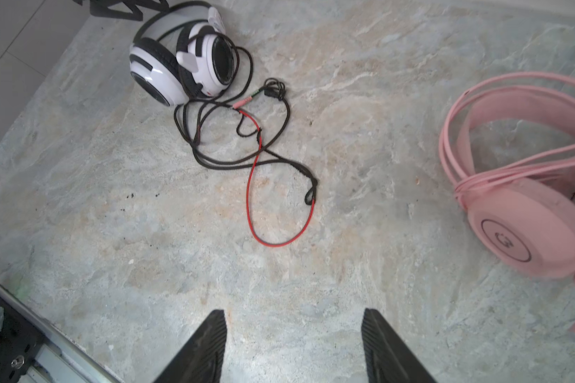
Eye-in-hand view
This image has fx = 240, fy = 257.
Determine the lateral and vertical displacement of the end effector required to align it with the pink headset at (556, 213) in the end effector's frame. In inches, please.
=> Shift 9.3 inches right and 1.0 inches down.
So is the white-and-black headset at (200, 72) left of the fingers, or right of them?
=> I'm going with left.
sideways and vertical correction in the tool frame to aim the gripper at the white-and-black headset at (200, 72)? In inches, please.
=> It's 5.2 inches left and 2.9 inches up.
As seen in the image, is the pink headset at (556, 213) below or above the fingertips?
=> The pink headset at (556, 213) appears above the fingertips in the image.
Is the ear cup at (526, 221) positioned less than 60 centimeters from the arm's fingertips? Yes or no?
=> Yes.
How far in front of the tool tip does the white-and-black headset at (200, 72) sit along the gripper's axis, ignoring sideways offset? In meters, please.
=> 0.330 meters from the fingertips.
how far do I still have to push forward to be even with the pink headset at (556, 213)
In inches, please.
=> Close to 4.5 inches.
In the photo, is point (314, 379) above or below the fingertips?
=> In the photo, point (314, 379) is below the fingertips.
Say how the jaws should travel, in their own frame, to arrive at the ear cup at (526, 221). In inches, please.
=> Move the gripper 8.7 inches right, 1.5 inches down and 4.8 inches forward.
